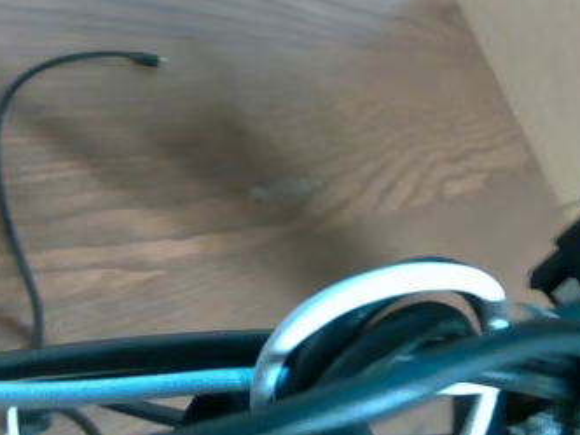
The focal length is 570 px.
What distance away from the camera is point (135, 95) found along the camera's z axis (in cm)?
42.7

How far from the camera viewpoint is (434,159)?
0.663 metres

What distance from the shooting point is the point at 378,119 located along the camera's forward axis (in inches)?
24.43

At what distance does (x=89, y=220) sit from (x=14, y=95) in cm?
9.7

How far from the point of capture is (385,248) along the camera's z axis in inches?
21.57

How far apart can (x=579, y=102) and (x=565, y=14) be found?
0.121m

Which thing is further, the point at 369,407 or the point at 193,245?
the point at 193,245

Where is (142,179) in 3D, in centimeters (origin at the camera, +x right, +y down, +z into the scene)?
(-10.6, -2.8, 40.4)

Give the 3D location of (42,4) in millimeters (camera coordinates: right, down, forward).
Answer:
(-182, -156, 402)

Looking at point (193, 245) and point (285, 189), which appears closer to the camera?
point (193, 245)

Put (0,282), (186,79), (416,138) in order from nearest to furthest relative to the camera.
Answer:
(0,282) → (186,79) → (416,138)

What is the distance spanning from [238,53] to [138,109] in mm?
133

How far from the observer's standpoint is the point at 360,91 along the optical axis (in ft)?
2.037

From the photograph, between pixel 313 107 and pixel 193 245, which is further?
pixel 313 107

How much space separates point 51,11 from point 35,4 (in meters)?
0.012

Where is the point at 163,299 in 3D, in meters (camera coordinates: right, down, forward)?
(-0.085, 0.055, 0.381)

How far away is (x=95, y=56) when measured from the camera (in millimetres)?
416

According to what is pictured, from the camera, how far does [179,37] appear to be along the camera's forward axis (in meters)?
0.476

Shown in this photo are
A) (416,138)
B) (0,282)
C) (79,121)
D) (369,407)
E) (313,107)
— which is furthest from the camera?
(416,138)

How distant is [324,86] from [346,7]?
147 millimetres

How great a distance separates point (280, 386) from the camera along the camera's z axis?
93 mm

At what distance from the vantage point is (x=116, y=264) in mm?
368

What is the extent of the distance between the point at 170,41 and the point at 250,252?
0.628 ft
